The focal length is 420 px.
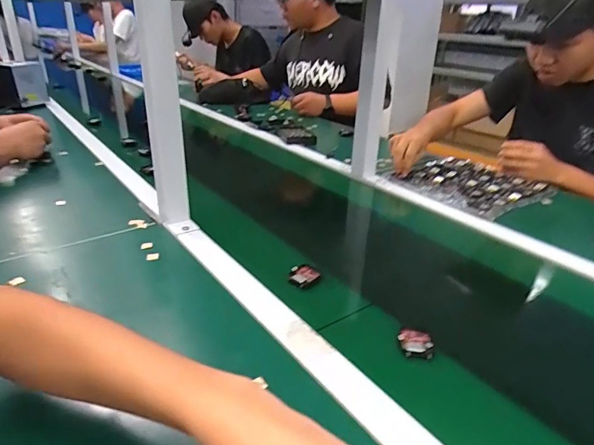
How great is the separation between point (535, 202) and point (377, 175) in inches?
12.41

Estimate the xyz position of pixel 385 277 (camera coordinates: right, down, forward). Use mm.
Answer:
(233, 146, 1117)

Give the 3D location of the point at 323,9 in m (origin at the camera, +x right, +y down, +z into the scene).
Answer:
(0.094, -0.762, 1.519)

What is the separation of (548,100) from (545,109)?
25 mm

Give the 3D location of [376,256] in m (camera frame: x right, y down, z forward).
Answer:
(0.199, 0.085, 1.071)

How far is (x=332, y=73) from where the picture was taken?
158.4cm

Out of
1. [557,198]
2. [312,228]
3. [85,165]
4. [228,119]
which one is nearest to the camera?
[557,198]

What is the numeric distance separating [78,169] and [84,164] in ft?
0.059

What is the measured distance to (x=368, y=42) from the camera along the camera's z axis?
0.832m

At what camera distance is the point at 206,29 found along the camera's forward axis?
2232 mm

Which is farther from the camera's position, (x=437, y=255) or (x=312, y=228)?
(x=312, y=228)

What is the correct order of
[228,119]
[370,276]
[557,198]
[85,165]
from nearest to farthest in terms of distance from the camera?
1. [557,198]
2. [85,165]
3. [370,276]
4. [228,119]

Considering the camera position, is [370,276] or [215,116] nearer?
[370,276]

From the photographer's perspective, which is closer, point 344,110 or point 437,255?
point 437,255

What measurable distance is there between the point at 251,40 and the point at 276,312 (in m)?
1.859

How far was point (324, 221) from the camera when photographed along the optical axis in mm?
2012

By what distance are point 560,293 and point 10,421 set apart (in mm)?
749

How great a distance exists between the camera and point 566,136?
107.4 cm

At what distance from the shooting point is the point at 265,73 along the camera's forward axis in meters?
1.992

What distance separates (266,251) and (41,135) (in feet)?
2.009

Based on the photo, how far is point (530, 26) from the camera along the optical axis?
2.835 feet

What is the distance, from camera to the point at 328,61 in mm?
1567

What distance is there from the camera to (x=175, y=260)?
1.994 feet
